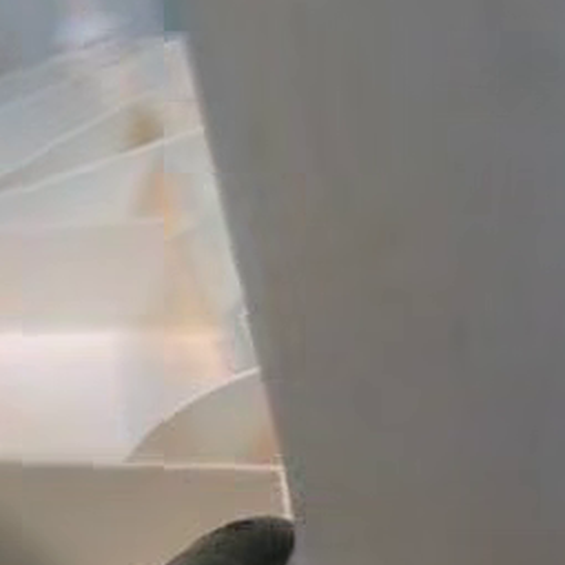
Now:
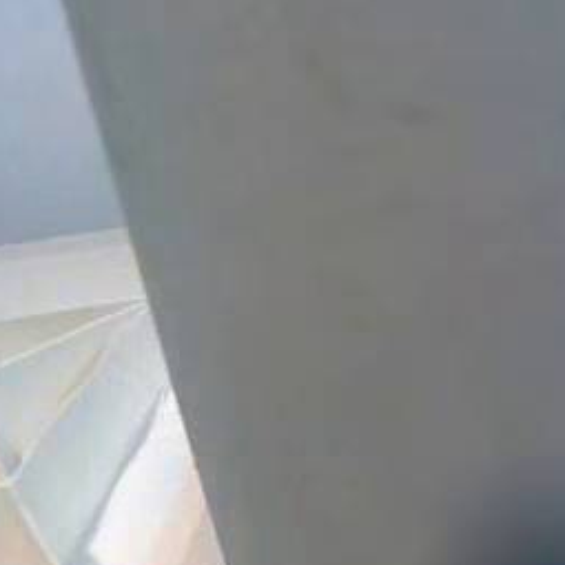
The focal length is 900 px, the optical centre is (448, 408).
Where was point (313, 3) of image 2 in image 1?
out of view
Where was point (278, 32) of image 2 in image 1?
out of view
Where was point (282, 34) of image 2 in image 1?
out of view
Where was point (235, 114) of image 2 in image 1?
out of view
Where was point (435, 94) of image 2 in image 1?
out of view
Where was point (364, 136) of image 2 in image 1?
out of view
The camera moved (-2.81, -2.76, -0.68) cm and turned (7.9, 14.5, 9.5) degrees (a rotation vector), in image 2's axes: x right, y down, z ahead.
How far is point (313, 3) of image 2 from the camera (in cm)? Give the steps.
Match in image 1: out of view, so can't triangulate
Estimated depth ≈ 5.1 cm
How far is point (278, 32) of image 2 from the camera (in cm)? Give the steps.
Match in image 1: out of view, so can't triangulate
Estimated depth ≈ 5.2 cm
